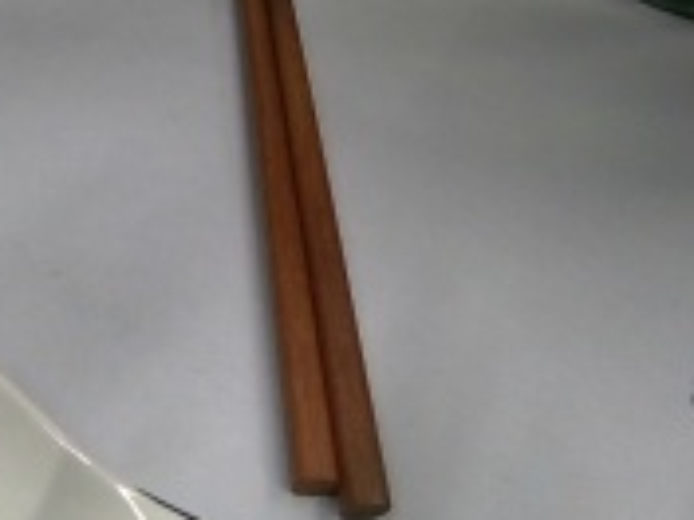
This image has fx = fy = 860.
When the spot at pixel [120, 187] and the spot at pixel [565, 9] are compared by camera distance, the farther is the spot at pixel [565, 9].
The spot at pixel [400, 112] has a depth from the camera of 21.5 centimeters.
Measured from the camera, the farther of the spot at pixel [490, 403] and the spot at pixel [617, 25] is the spot at pixel [617, 25].
The z-distance from the camera to the spot at pixel [388, 242] is 18.8 centimeters.
